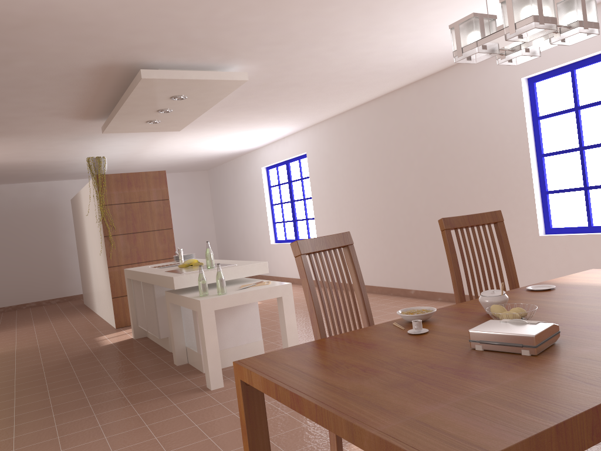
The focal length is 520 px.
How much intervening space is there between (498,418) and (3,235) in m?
11.2

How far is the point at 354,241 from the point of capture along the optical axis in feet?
24.0

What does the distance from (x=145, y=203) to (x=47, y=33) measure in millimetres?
3796

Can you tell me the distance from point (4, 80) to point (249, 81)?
2070mm

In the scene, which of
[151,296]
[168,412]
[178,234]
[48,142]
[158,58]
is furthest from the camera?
[178,234]

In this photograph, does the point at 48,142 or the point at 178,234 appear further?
the point at 178,234

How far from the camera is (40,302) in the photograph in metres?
10.5

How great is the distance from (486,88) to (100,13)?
357 cm

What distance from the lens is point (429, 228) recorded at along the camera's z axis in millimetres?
5952

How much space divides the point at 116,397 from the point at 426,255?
371 centimetres

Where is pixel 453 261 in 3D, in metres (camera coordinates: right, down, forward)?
(0.69, 0.16, 2.35)

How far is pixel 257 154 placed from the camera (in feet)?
32.0

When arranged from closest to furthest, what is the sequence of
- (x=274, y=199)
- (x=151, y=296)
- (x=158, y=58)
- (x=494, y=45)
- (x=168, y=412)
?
1. (x=494, y=45)
2. (x=168, y=412)
3. (x=158, y=58)
4. (x=151, y=296)
5. (x=274, y=199)

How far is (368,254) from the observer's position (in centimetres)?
705

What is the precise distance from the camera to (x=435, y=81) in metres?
5.61

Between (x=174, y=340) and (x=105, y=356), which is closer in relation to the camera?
(x=174, y=340)

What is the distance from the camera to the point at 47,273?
1060cm

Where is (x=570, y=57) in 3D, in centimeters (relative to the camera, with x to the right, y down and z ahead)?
(222, -138, 427)

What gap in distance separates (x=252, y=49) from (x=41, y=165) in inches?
231

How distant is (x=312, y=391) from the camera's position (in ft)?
3.97

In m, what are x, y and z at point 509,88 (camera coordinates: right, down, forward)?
(1.93, -1.27, 4.81)

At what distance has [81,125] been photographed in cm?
599

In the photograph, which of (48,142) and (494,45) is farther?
(48,142)
